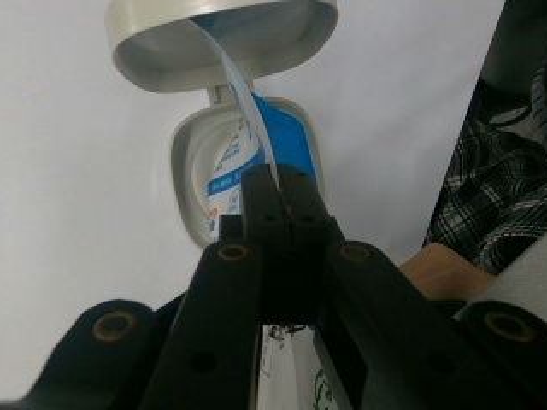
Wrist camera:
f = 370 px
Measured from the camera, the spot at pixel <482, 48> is 291 mm away.
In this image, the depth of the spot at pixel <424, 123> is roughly 292 mm.
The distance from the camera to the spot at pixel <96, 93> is 259 mm.
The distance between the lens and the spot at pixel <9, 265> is 268 mm.
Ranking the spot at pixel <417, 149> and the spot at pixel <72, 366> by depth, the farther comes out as the spot at pixel <417, 149>.
